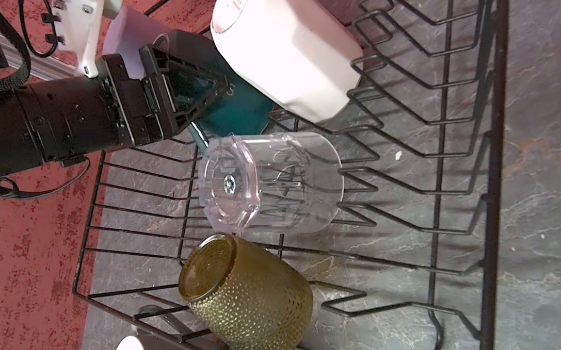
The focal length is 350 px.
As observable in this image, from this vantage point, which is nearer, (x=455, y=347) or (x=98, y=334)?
(x=455, y=347)

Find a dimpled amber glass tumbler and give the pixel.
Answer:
[247, 300]

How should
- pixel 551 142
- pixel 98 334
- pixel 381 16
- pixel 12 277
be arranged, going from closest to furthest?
1. pixel 551 142
2. pixel 381 16
3. pixel 98 334
4. pixel 12 277

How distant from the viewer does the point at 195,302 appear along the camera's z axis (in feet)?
0.708

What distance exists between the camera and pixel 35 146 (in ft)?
0.864

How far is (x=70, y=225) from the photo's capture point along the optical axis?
761 mm

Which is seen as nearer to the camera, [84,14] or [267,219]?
[267,219]

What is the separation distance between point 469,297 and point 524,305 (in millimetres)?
33

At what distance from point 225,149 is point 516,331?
0.223 m

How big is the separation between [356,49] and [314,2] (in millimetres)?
53

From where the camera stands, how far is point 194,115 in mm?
304

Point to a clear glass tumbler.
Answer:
(269, 183)

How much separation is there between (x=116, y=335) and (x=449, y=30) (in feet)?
2.033

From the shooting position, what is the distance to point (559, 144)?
8.48 inches

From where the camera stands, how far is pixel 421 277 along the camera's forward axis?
0.255 m

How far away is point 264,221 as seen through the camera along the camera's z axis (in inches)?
9.80

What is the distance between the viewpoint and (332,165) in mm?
289

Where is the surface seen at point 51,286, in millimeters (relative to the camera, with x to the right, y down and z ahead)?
(-457, 213, 713)

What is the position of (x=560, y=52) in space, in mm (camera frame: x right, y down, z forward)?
(189, -77, 230)
